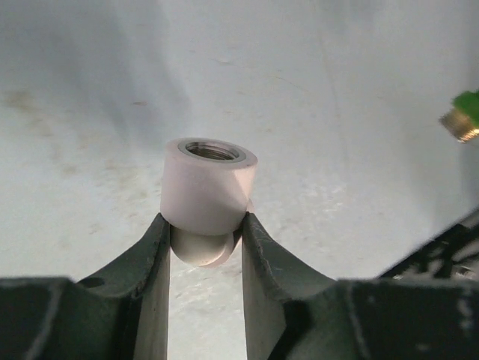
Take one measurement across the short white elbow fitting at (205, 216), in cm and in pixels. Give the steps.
Real size ≈ 5.5 cm
Opposite edges: (202, 265), (212, 140)
Size in the image = √((212 - 202)² + (265 - 140)²) = 125 px
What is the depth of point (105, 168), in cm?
17.8
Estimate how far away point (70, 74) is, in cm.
15.6
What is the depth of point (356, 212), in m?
0.269
